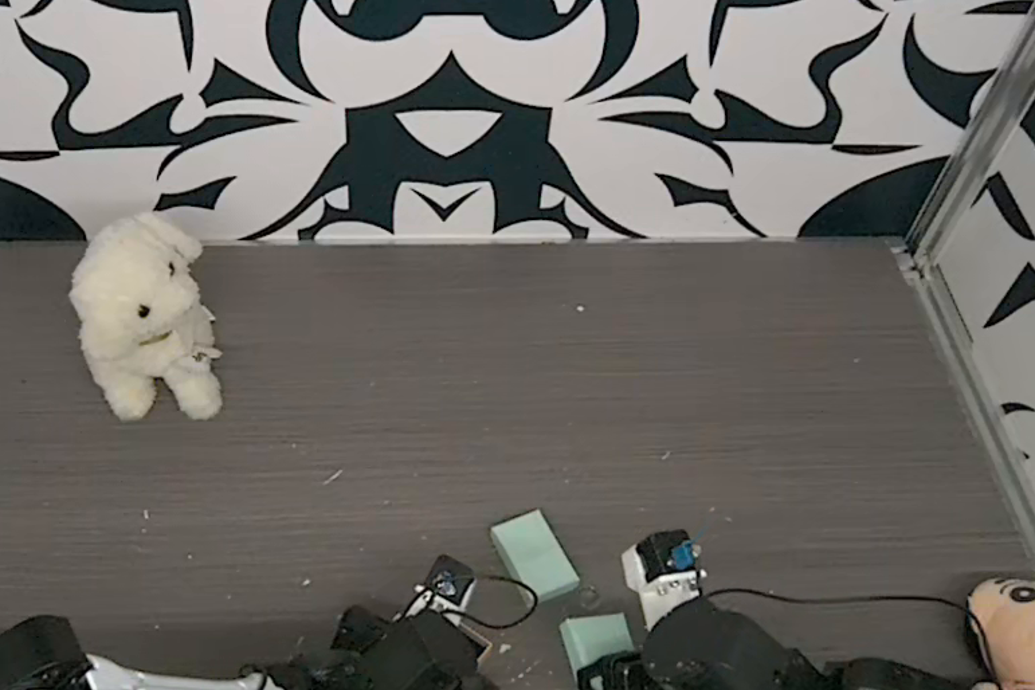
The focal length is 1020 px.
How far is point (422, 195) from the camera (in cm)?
121.9
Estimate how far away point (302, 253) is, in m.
1.245
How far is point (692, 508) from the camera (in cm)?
101.4
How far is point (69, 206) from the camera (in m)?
1.234
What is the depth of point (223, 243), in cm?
125.9
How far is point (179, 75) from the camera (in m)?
1.087
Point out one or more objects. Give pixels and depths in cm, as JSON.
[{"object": "white plush bunny", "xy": [146, 324], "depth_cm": 95.1}]
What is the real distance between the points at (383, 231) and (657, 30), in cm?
39.9
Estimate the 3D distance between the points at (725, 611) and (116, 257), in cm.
62.1
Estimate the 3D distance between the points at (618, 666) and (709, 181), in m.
0.700
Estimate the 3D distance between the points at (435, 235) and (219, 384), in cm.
34.8
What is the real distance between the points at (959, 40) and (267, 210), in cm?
78.1
